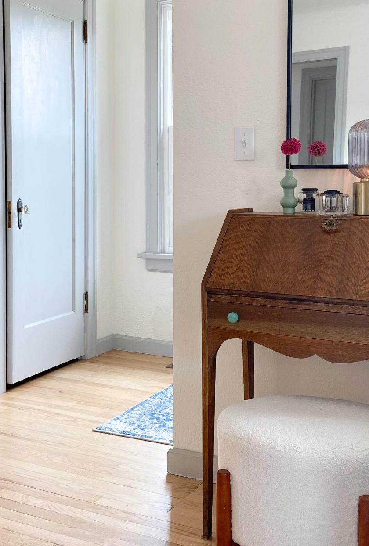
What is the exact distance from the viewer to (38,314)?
12.9ft

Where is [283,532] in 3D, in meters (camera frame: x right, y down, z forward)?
(0.26, 0.68, 1.80)

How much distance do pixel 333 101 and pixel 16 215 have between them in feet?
6.52

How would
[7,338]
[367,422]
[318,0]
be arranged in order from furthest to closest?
1. [7,338]
2. [318,0]
3. [367,422]

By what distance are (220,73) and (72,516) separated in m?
1.65

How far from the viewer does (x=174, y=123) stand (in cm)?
265

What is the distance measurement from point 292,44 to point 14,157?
5.93 feet

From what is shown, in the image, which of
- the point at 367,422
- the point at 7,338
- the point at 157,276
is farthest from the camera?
the point at 157,276

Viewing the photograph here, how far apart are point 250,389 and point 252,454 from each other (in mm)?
637

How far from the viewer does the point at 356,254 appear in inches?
77.5

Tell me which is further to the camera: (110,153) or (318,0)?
(110,153)

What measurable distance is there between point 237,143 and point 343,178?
42 cm

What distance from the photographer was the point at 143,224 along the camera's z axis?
450 cm

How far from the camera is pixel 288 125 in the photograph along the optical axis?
7.87ft

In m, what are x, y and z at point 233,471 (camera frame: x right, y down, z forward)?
(0.14, 0.54, 1.90)

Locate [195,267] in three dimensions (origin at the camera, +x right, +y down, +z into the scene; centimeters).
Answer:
(4, -2, 264)

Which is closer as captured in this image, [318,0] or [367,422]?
[367,422]

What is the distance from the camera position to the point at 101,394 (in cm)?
372

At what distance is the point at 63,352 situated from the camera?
4.18 meters

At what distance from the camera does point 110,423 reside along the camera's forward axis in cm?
326

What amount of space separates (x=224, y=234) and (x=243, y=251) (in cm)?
11

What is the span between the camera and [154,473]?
2742mm
